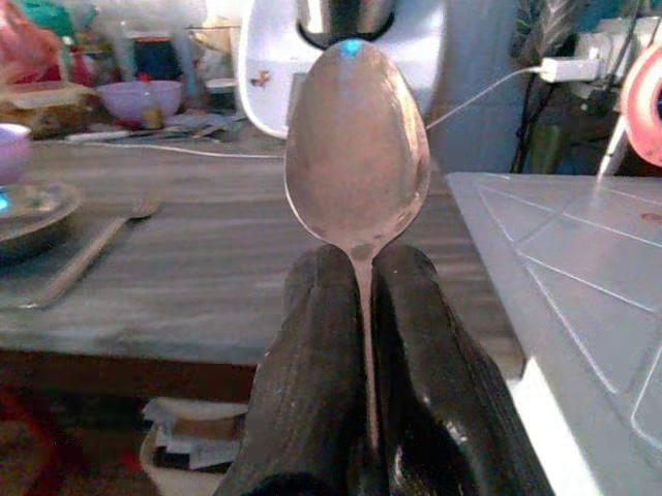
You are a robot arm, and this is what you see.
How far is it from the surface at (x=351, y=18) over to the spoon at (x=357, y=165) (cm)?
That's roughly 52.7 cm.
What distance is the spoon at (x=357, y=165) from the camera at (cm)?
The camera is 12.2 cm from the spoon at (x=357, y=165).
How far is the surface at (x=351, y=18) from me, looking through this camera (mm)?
It's roughly 566 mm from the lens.
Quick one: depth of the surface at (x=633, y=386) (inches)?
Depth: 7.6 in.
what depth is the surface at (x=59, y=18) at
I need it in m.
Maybe 0.767 m.
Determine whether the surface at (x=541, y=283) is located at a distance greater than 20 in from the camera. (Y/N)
N
